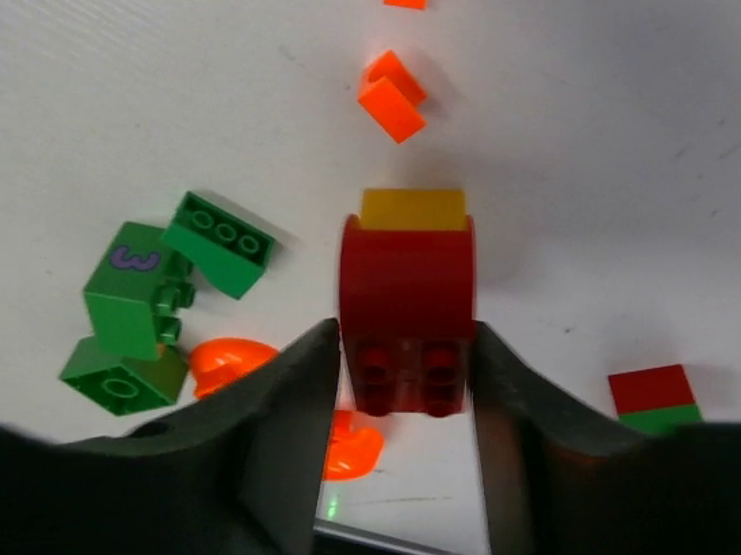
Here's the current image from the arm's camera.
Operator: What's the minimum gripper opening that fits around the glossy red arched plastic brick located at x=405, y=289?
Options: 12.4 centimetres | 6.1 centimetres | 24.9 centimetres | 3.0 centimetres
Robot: 3.0 centimetres
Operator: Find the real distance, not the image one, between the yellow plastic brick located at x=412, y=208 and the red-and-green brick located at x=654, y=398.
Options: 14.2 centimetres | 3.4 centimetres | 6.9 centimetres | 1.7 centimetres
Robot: 14.2 centimetres
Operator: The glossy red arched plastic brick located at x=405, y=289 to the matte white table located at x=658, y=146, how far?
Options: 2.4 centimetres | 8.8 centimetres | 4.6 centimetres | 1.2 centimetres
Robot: 8.8 centimetres
